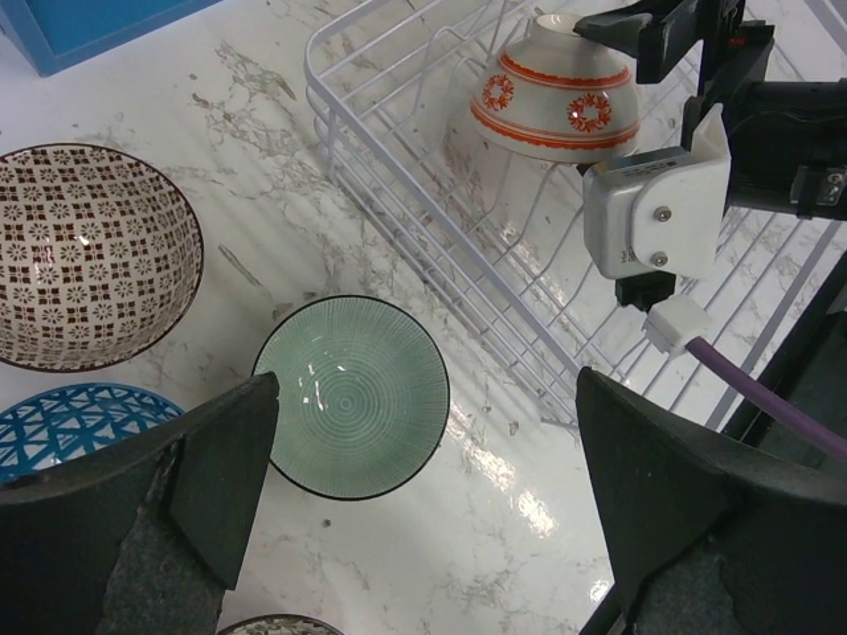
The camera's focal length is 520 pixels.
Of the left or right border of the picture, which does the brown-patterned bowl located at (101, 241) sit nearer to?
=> Left
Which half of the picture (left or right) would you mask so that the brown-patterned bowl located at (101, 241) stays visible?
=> Right
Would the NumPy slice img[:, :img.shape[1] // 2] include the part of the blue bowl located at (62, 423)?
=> Yes
